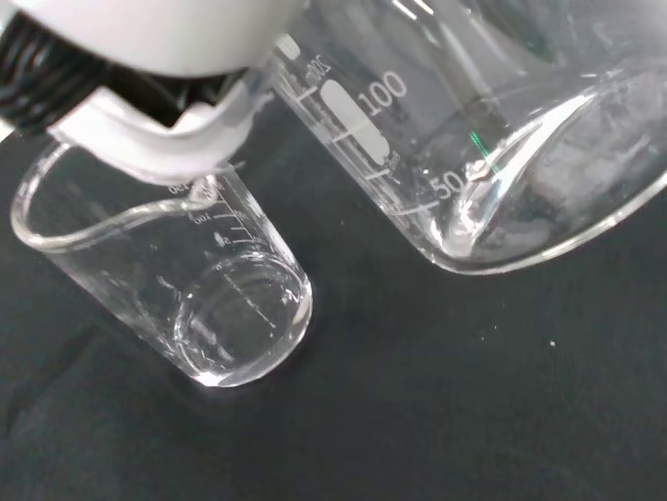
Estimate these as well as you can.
As for pixel (x=110, y=481) and the cloth at (x=469, y=419), the farther away is pixel (x=110, y=481).
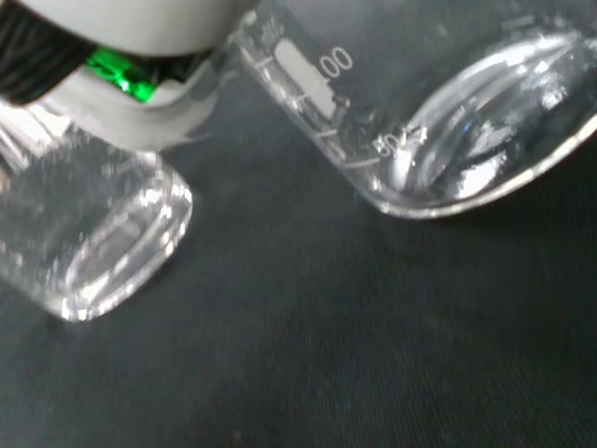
As for pixel (x=552, y=233) and pixel (x=416, y=219), the farther away is pixel (x=416, y=219).
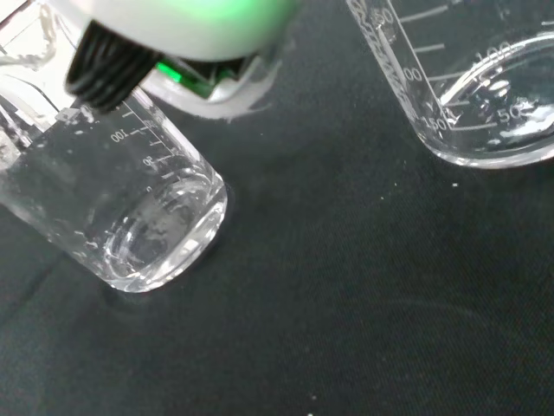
As for pixel (x=18, y=315) and pixel (x=225, y=350), the farther away is pixel (x=18, y=315).
